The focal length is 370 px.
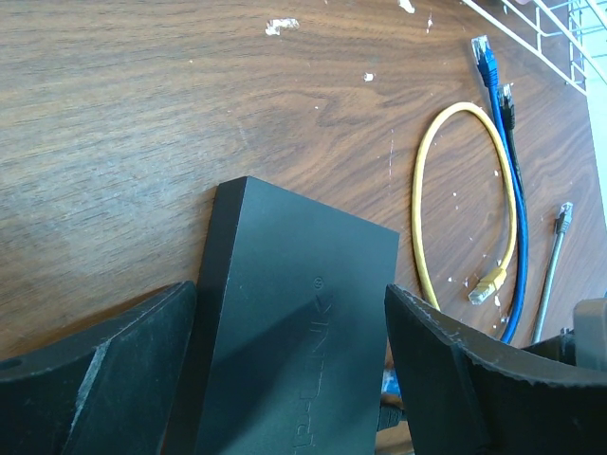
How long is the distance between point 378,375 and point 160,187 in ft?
0.439

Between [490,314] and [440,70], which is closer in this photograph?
[440,70]

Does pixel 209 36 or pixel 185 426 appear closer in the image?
pixel 185 426

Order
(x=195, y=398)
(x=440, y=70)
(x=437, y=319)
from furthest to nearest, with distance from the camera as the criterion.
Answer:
(x=440, y=70) > (x=195, y=398) > (x=437, y=319)

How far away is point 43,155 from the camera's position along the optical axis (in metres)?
0.122

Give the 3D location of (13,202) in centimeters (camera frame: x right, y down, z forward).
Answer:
(-9.5, -0.9, 11.7)

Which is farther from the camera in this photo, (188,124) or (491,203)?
(491,203)

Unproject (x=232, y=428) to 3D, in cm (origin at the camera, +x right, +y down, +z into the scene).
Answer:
(-2.7, 7.0, 12.9)

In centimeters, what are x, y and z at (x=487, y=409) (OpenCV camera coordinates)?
(3.2, 3.2, 6.6)

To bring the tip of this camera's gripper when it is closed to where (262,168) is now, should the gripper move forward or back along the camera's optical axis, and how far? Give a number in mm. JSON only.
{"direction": "forward", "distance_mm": 30}

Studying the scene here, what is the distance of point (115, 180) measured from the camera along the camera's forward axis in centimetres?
13.6

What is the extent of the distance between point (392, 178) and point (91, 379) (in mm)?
205

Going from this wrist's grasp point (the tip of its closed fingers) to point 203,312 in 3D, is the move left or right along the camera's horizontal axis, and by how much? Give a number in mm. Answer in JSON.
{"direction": "left", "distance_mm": 32}

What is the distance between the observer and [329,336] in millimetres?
162

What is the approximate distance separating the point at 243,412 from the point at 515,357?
9.5 centimetres

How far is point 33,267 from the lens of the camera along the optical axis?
120 millimetres

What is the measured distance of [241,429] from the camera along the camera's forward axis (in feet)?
0.432

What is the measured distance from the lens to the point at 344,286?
0.169 metres

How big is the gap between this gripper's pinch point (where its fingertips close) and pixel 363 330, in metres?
0.050

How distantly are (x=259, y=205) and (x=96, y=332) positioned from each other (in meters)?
0.070

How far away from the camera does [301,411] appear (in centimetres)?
15.0

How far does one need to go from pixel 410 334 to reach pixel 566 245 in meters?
0.470

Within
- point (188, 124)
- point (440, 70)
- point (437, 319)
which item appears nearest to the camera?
point (437, 319)

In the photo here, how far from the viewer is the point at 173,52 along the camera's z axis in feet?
0.499

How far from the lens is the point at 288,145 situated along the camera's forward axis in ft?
0.620

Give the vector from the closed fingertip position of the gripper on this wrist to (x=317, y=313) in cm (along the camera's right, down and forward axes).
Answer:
(1.1, 1.1, 1.0)
